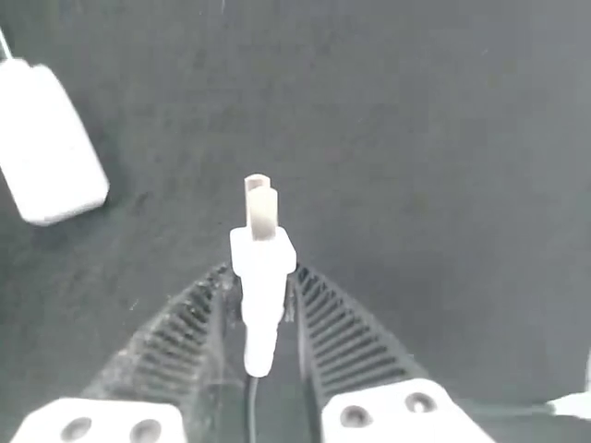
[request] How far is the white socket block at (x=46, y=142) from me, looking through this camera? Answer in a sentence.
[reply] From the viewpoint of this photo, the white socket block at (x=46, y=142) is 16.0 centimeters away.
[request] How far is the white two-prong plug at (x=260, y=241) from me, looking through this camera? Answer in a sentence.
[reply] From the viewpoint of this photo, the white two-prong plug at (x=260, y=241) is 11.3 centimeters away.
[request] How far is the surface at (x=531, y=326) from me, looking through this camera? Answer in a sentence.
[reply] From the viewpoint of this photo, the surface at (x=531, y=326) is 24.5 centimeters away.
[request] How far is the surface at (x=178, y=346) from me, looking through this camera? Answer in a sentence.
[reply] From the viewpoint of this photo, the surface at (x=178, y=346) is 9.2 centimeters away.
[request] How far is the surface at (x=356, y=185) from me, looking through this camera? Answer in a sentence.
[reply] From the viewpoint of this photo, the surface at (x=356, y=185) is 21.5 centimeters away.
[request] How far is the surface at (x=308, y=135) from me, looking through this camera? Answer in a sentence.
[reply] From the viewpoint of this photo, the surface at (x=308, y=135) is 20.8 centimeters away.
